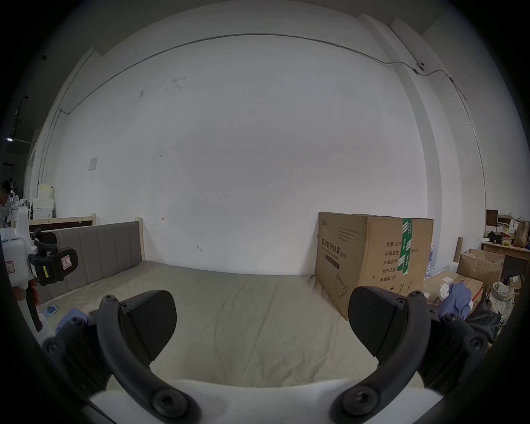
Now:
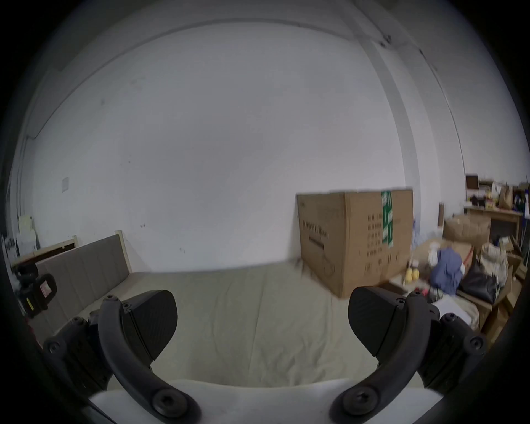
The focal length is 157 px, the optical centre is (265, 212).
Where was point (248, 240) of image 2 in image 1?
[265, 249]
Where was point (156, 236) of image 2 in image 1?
[175, 231]
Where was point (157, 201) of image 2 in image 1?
[182, 197]
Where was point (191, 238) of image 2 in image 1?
[210, 238]
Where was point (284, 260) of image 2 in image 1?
[298, 275]
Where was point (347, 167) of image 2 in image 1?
[372, 192]
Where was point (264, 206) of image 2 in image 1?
[286, 219]
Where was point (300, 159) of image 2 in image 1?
[327, 178]
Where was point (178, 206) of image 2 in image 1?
[202, 205]
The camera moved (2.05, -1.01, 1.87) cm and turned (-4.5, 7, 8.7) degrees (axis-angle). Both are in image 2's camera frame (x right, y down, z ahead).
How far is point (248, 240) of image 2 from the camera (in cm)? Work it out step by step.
Same point in image 1: (265, 249)
Lens distortion: small
Corrected for the turn = (265, 249) rotated by (4.5, -7, -8.7) degrees = (251, 237)
Parallax in x = 251 - 248 = 3 px, too small to triangulate
Estimated depth ~ 115.4 cm
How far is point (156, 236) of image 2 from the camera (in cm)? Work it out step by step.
Same point in image 1: (175, 231)
Lens distortion: too large to triangulate
Estimated depth ~ 104.5 cm
